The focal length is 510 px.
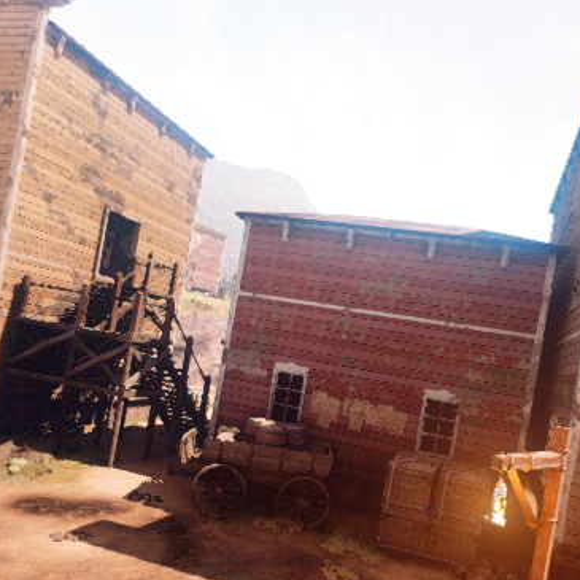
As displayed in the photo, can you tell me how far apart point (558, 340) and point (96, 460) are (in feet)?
40.6

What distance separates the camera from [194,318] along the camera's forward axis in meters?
38.5

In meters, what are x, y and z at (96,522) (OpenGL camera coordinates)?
(-3.55, -4.36, -9.64)

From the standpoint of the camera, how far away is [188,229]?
2207 cm

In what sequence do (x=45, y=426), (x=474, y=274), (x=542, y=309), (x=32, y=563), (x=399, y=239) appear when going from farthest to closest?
(x=45, y=426) > (x=399, y=239) > (x=474, y=274) > (x=542, y=309) > (x=32, y=563)

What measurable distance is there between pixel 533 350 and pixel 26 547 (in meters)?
10.6

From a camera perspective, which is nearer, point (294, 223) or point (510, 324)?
point (510, 324)

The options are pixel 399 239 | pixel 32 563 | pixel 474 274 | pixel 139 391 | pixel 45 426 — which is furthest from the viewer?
pixel 45 426

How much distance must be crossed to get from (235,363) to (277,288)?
2304 mm

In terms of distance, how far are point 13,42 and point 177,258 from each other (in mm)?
8344

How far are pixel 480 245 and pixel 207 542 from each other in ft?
29.2

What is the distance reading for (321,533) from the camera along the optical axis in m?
10.3

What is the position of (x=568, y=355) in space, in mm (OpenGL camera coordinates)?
(5893, -1365, -9929)

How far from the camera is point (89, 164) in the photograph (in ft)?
56.5

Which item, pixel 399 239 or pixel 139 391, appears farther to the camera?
pixel 139 391

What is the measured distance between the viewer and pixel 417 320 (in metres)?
12.3

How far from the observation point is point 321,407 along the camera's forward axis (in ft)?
42.1

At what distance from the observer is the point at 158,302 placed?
20.7 metres

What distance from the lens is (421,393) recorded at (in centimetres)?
1196

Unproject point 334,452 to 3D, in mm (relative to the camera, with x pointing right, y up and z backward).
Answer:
(1159, -4157, -12526)

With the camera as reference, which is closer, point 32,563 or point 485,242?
point 32,563

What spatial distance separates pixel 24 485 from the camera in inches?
434

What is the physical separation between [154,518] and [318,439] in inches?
171
